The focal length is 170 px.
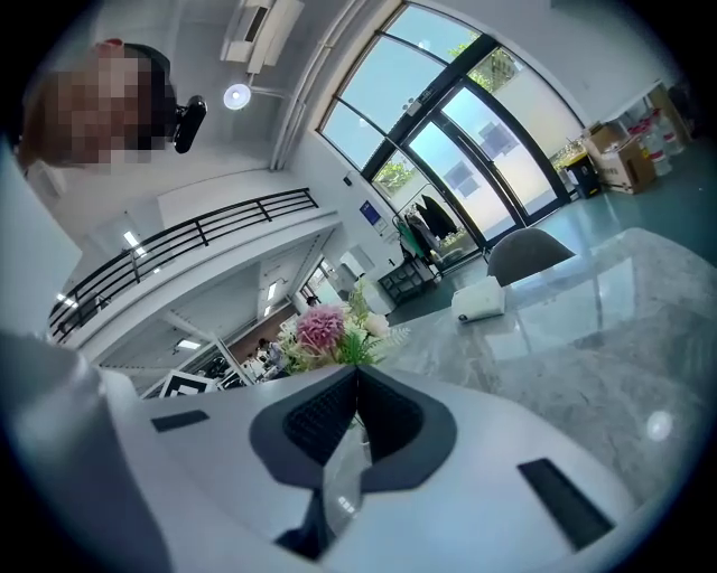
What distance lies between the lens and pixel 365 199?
3349 mm

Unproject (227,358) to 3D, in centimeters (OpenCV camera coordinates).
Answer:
(-182.0, 108.4, 190.6)

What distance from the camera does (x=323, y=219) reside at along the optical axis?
146.32 inches

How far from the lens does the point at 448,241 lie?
120.64 inches

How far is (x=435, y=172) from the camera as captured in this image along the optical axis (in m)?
2.562

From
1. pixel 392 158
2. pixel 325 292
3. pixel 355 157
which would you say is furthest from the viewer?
pixel 325 292

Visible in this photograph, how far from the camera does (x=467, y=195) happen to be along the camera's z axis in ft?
7.958

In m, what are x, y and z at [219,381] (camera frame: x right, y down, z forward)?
(-1.866, 1.341, 1.695)

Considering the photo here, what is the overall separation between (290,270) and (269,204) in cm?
241.0

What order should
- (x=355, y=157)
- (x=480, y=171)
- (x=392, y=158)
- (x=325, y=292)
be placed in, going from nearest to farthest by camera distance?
(x=480, y=171)
(x=392, y=158)
(x=355, y=157)
(x=325, y=292)

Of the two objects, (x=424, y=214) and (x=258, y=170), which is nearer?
(x=424, y=214)

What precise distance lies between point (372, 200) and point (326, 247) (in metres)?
2.082

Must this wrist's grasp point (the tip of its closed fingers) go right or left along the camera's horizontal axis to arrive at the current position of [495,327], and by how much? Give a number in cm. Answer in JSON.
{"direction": "right", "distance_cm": 35.5}

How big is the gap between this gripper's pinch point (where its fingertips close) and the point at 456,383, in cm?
34.0

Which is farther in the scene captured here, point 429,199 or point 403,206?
point 403,206

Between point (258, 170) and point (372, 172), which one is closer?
point (372, 172)

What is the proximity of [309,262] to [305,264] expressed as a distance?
26.8cm

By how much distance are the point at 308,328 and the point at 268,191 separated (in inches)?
179.24

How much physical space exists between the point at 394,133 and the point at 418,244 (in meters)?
2.154

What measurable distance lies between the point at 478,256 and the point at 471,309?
9.866 ft

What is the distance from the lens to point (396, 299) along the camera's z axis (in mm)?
3843

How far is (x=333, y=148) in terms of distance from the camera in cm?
331.6

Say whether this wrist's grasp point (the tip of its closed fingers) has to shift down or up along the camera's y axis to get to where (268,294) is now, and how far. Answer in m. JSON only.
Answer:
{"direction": "down", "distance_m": 0.358}

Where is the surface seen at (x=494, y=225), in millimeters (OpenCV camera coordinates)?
(2361, -970, 2379)

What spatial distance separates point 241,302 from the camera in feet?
14.058

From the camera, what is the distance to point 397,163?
2.874 metres

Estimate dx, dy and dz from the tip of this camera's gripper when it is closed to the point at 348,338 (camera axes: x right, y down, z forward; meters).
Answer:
(-0.004, 0.015, 0.087)
